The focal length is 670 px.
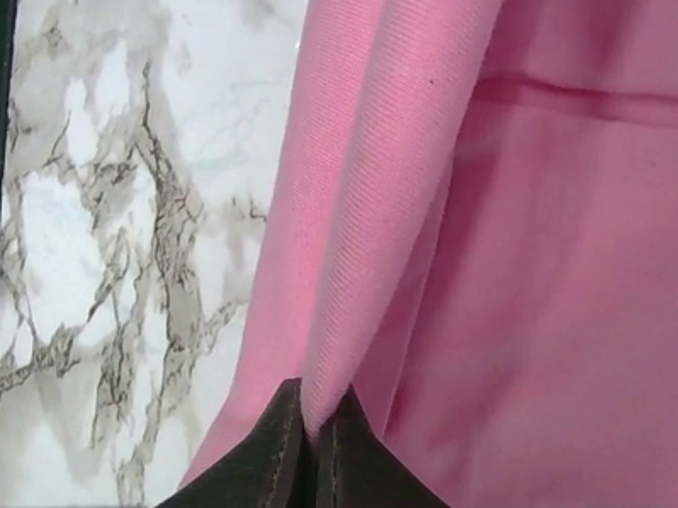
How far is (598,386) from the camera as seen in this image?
5.92 inches

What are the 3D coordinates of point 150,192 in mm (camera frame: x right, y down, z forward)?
(-58, -19, 209)

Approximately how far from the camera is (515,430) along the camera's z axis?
0.522 ft

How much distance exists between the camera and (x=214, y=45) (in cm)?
19.6

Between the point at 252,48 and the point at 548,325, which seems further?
the point at 252,48

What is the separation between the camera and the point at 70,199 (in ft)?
0.735

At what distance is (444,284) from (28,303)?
15.5cm

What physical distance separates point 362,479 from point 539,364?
0.271 ft

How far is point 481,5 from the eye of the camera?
11.7 centimetres

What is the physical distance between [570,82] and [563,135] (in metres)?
0.011

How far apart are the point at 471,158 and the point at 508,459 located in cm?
7.3

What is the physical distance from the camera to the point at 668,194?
14.3 centimetres

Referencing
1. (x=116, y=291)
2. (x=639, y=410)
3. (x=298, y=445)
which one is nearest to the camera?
(x=298, y=445)

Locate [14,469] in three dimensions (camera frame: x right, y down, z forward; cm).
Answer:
(-12.1, 8.0, 24.3)

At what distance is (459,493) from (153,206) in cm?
12.3

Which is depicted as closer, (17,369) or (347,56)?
(347,56)

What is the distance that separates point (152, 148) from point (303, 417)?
0.120 m

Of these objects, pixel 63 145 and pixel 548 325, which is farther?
pixel 63 145

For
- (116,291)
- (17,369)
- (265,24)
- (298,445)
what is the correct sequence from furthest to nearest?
1. (17,369)
2. (116,291)
3. (265,24)
4. (298,445)

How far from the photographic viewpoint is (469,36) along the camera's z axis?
4.63 inches

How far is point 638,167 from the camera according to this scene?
14.5 centimetres

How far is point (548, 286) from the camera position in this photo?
156mm

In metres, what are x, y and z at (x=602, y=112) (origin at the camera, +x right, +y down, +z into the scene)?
(0.058, -0.031, 0.149)
